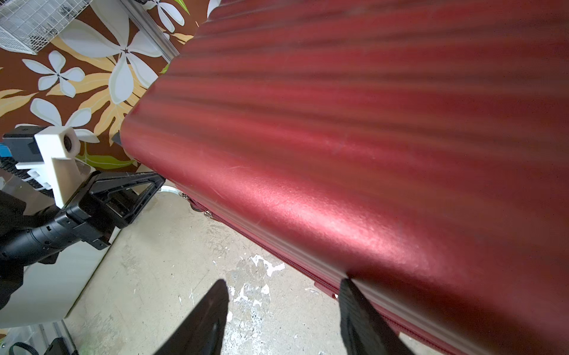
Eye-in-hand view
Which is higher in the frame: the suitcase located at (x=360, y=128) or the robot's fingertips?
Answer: the suitcase located at (x=360, y=128)
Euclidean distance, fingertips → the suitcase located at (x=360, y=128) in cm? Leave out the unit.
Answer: 8.0
